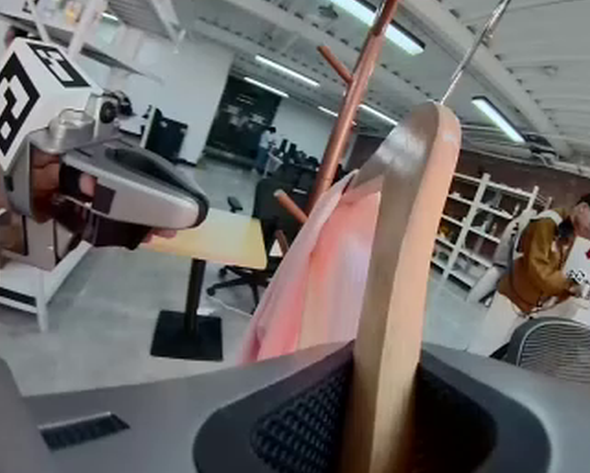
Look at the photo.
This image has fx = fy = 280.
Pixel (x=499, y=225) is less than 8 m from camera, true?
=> Yes.
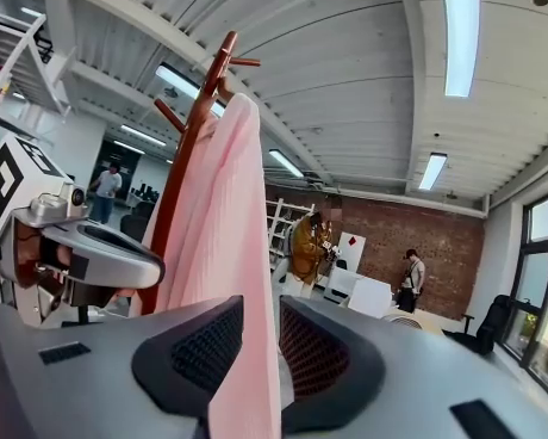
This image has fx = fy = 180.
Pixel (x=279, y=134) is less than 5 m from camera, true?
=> Yes.
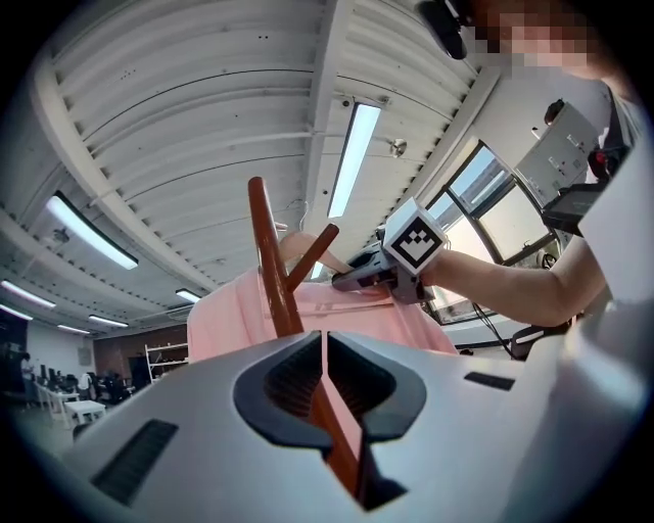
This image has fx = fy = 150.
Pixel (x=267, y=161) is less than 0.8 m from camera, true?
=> No.
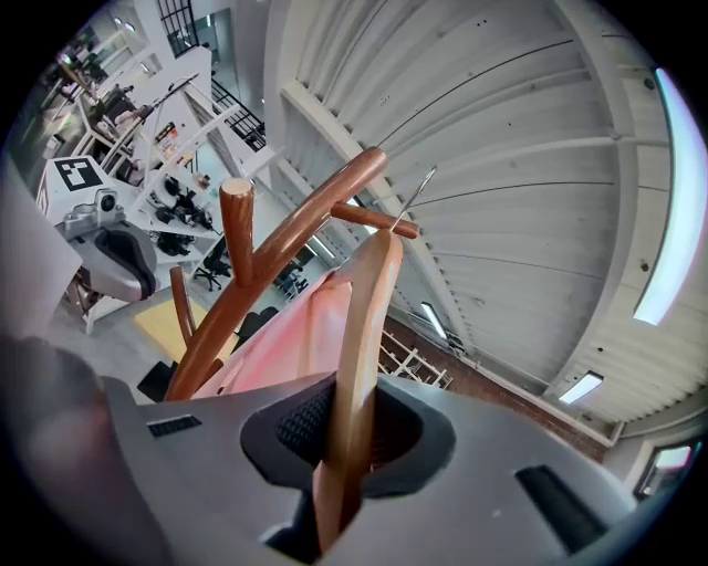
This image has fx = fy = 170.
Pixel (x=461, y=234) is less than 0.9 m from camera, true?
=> No.
